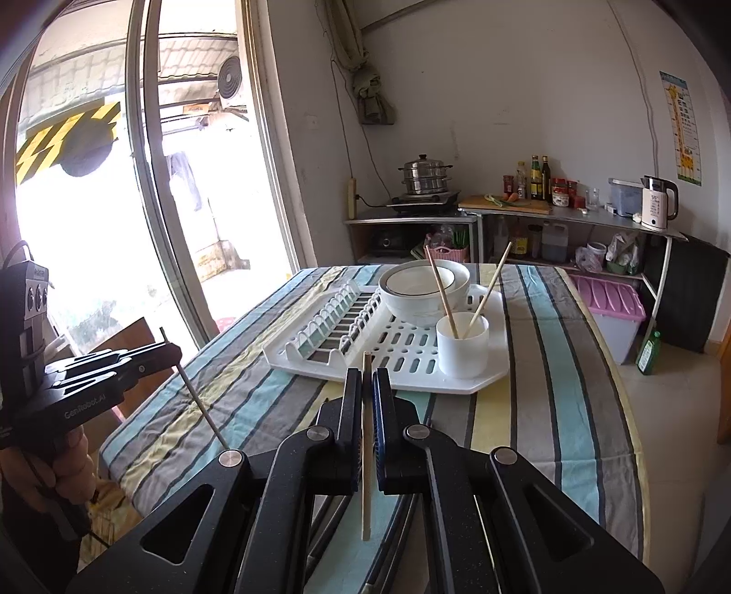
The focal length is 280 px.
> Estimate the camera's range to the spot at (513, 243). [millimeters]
1389
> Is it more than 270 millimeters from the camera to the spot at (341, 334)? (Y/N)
Y
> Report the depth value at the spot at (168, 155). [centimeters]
193.9
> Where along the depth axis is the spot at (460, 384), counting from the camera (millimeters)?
321
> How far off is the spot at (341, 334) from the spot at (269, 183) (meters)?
1.129
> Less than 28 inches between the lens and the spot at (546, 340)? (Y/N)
Y
